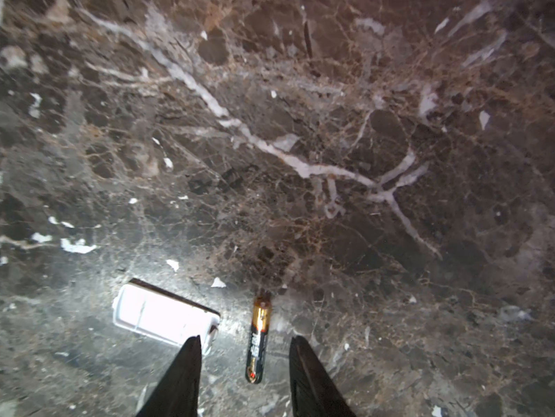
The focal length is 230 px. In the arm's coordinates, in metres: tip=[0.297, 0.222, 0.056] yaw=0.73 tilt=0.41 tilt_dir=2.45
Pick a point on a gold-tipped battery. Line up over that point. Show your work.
Gold-tipped battery: at (261, 303)
Spot straight below the gripper: (245, 302)
Error right in the image ≈ 0.008 m
Error up in the image ≈ 0.000 m
Image right, in the arm's axes = (cos(yaw), sin(yaw)) = (cos(0.73), sin(0.73)) = (0.745, 0.667)
Image up, in the arm's axes = (-sin(yaw), cos(yaw)) = (-0.667, 0.745)
Move = error right × image right + error up × image up = 0.008 × (0.745, 0.667) + 0.000 × (-0.667, 0.745) = (0.006, 0.005) m
New position = tip + move = (0.297, 0.222) + (0.006, 0.005) = (0.303, 0.227) m
Length of the move = √(0.006² + 0.005²) = 0.008 m
Already lined up (within 0.02 m)? 0.008 < 0.02, so yes
